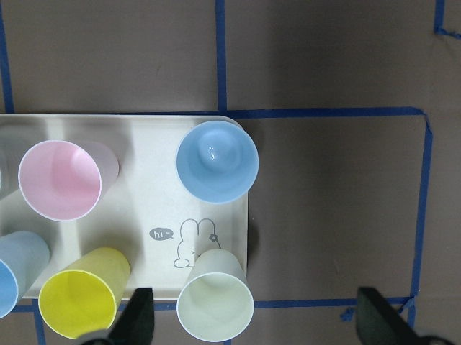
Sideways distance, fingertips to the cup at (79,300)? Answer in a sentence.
The sideways correction needed to align the end effector with the cup at (79,300) is 183 mm to the left.
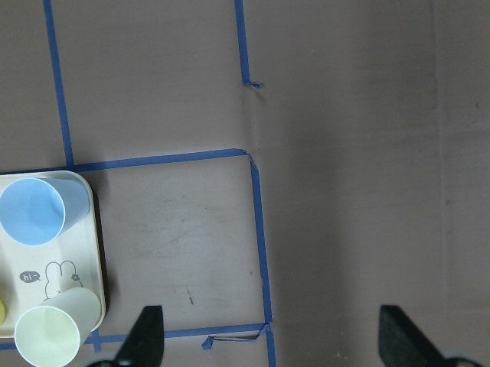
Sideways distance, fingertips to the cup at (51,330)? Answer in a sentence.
The sideways correction needed to align the end effector with the cup at (51,330) is 268 mm to the left.
